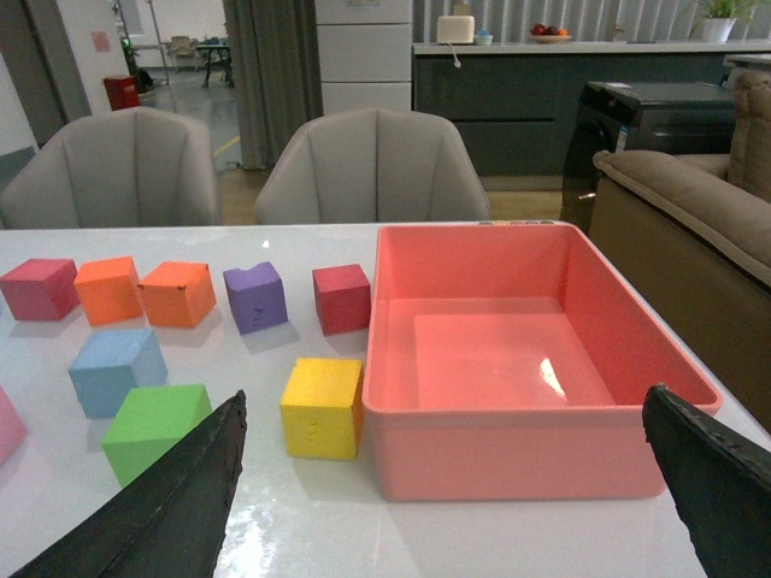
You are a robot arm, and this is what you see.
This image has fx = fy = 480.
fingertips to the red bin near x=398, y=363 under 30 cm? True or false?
False
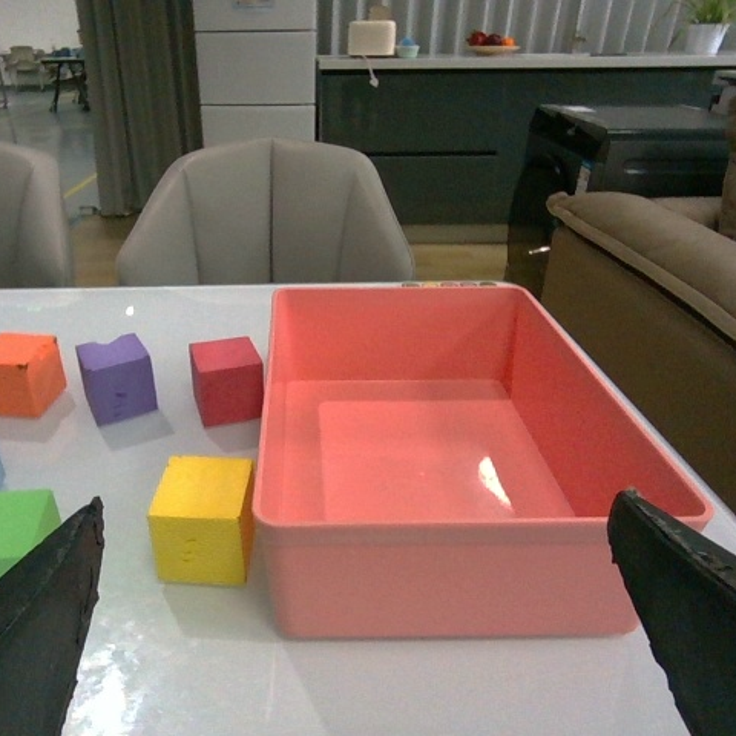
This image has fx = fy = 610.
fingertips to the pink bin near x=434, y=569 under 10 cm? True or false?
False
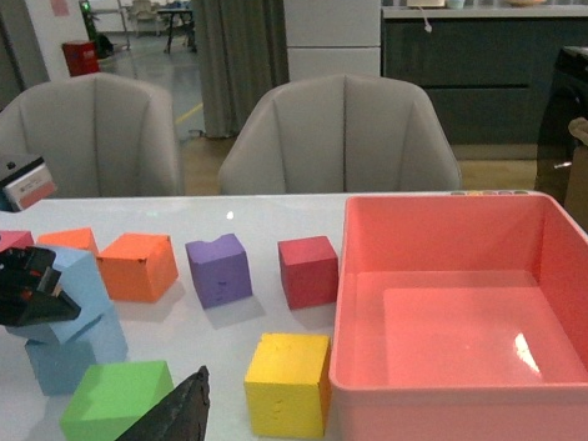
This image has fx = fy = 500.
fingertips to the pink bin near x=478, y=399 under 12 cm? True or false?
False
